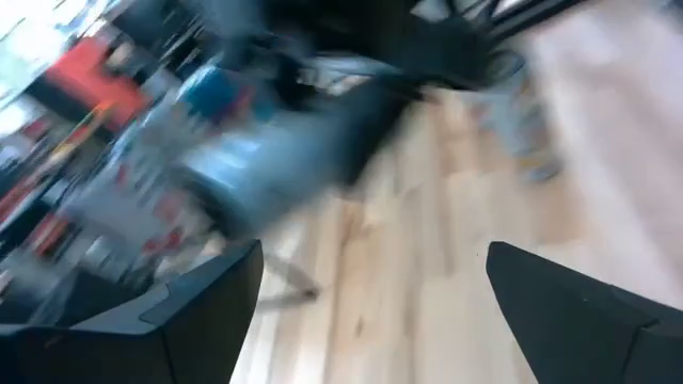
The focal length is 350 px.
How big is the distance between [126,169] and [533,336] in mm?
446

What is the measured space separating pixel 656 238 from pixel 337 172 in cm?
31.0

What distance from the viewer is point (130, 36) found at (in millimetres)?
3790

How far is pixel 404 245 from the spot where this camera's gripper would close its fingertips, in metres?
0.369

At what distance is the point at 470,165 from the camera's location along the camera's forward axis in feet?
1.607

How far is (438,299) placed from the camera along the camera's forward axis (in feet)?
1.286

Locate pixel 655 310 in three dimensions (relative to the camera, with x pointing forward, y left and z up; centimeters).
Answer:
(6.3, -5.7, -2.1)

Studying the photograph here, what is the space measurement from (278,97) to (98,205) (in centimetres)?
33.5

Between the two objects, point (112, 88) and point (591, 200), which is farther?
point (112, 88)

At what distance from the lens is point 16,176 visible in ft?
9.007

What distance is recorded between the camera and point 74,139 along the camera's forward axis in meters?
3.641

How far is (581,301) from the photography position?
70mm

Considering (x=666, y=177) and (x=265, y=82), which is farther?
(x=666, y=177)

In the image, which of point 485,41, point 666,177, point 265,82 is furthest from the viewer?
point 666,177

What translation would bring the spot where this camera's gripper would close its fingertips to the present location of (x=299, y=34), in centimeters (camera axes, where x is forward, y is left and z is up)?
(9.3, 3.7, 11.4)

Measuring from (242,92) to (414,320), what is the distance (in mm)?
401

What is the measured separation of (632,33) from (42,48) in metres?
5.193

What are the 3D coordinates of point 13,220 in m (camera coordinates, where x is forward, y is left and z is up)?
(2.620, 2.535, -0.192)

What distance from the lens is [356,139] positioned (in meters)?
0.198

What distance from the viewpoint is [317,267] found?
0.540 m

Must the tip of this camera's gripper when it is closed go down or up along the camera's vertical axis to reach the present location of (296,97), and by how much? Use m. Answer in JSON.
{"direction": "up", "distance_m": 0.083}

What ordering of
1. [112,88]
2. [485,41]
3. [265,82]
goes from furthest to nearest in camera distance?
[112,88] → [265,82] → [485,41]

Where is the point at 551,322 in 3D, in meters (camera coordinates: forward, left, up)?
(0.079, -0.047, -0.029)

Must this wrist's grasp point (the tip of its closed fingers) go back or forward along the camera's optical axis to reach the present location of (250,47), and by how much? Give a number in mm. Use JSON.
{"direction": "forward", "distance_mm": 108}

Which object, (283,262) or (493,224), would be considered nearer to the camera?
(493,224)

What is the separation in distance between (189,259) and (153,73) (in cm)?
436.4

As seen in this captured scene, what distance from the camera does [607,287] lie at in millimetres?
73
